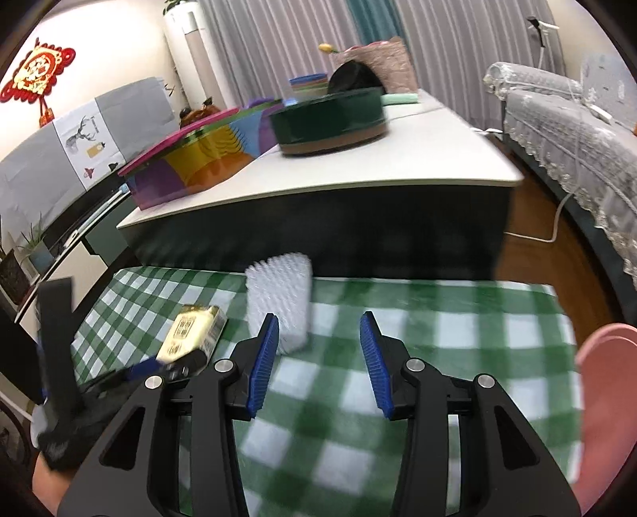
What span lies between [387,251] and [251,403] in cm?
16.6

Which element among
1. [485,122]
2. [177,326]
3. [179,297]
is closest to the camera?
[177,326]

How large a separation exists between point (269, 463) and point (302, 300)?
0.132m

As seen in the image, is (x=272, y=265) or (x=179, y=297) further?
(x=179, y=297)

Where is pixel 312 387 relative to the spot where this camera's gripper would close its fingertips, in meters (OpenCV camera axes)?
(-0.006, 0.056, 0.034)

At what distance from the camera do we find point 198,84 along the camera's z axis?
1.340 m

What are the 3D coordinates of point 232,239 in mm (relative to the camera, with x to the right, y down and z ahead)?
(-94, -24, 256)

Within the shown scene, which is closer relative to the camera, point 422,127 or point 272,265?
point 272,265

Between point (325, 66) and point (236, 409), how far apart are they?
2.137 m

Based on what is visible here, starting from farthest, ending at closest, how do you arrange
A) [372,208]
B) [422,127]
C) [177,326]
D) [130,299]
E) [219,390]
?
[130,299] > [422,127] > [177,326] > [372,208] > [219,390]

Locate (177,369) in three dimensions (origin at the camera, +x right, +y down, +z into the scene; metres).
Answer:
(-0.115, 0.089, 0.162)

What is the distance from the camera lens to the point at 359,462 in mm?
112

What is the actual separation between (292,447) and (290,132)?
288 mm

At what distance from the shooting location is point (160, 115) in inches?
46.59

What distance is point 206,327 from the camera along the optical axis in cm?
20.8

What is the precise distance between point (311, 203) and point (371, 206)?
4.8cm

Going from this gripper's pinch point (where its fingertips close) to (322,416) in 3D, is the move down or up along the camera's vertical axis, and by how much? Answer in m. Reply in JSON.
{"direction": "down", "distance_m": 0.070}

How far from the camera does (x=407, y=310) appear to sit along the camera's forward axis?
0.188 meters

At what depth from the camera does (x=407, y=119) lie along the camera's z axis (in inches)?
12.21

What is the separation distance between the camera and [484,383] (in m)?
0.062

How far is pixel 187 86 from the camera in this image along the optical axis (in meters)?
1.366

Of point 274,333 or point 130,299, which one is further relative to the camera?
point 130,299

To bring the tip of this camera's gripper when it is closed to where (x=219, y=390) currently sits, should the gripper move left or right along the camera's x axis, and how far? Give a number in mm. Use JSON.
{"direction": "left", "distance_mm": 32}

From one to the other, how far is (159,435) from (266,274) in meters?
0.180

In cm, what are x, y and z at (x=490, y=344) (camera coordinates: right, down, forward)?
(12.8, 6.2, 14.2)

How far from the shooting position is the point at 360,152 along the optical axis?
0.715 feet

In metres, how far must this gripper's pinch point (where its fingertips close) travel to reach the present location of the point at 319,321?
0.080
